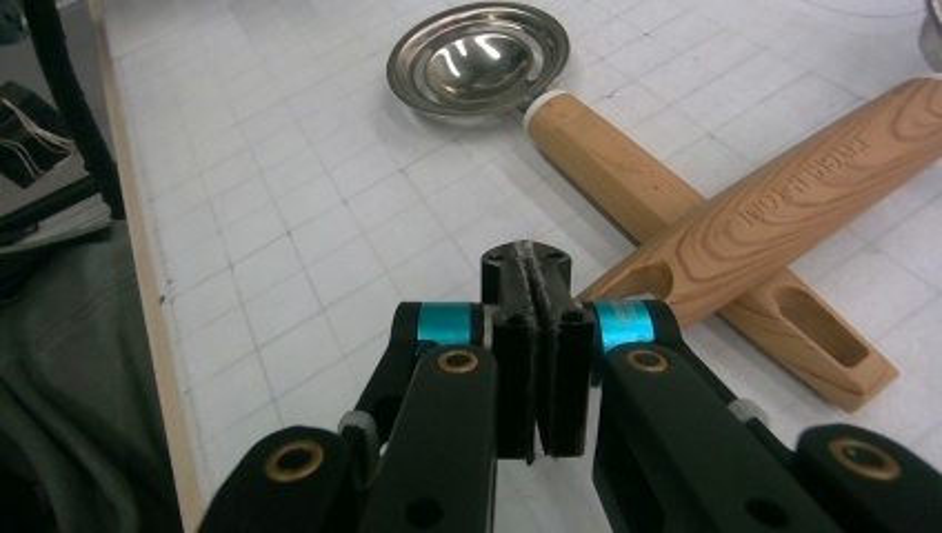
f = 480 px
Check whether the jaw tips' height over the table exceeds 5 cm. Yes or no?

No

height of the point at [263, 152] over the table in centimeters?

Relative to the table, the height of the point at [263, 152] is 0.0 cm.

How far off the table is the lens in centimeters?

The camera is 12.7 cm above the table.

